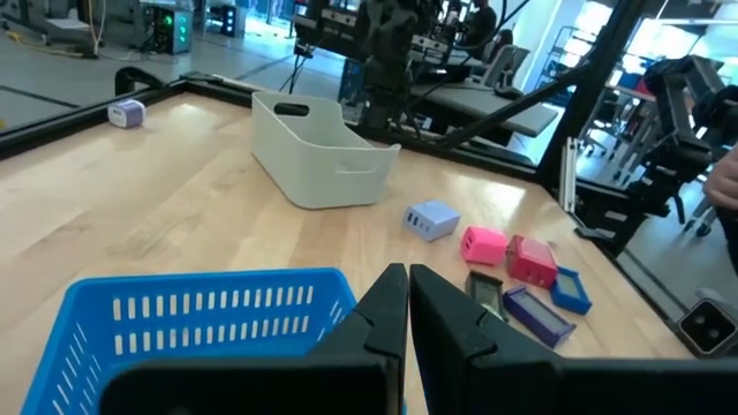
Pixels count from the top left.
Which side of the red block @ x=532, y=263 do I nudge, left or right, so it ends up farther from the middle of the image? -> left
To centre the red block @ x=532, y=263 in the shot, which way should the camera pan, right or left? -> right
